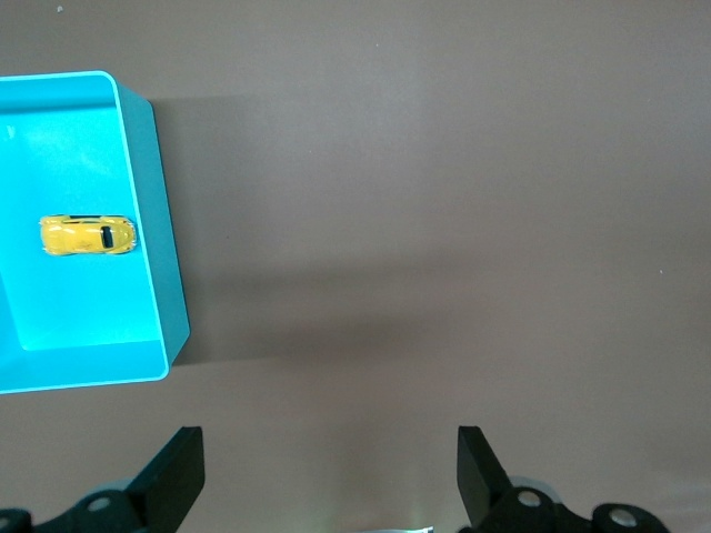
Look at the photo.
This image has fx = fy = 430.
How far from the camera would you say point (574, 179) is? It's roughly 0.540 meters from the lens.
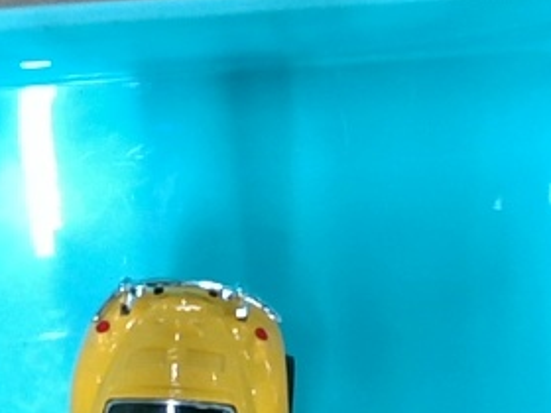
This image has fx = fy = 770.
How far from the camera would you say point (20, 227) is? It's roughly 0.243 meters from the lens.
